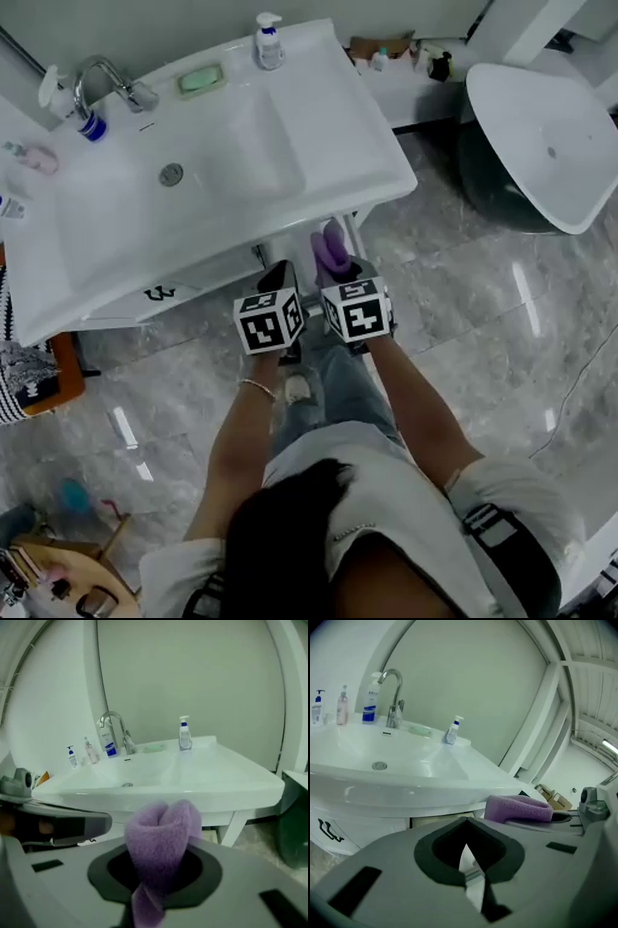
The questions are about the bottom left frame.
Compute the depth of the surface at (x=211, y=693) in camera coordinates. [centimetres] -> 56.2
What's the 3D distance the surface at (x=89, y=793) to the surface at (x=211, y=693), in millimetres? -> 895
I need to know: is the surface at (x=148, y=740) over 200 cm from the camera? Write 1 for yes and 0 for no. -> 0
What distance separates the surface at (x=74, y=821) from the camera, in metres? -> 0.078
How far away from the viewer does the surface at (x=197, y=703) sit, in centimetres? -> 62.1
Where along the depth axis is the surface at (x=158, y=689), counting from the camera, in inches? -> 24.7
